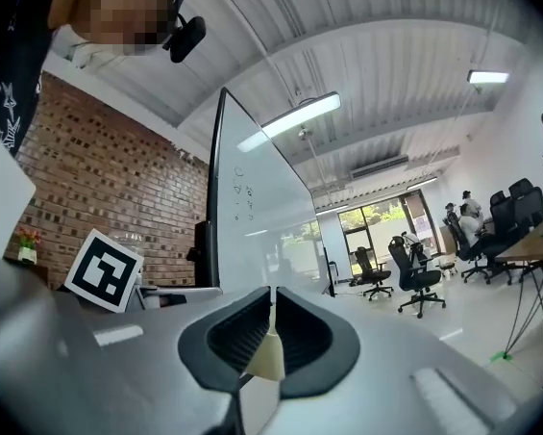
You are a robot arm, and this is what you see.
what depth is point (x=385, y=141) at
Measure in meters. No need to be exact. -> The depth is 1.93 m.
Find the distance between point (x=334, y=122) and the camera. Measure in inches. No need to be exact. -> Approximately 66 in.
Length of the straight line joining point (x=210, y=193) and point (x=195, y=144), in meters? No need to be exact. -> I'd say 1.67 m.
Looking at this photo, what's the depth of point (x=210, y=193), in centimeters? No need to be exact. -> Maybe 27 cm.
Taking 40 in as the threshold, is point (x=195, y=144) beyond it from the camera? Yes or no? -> Yes.
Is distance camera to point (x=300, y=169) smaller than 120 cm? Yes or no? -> No.
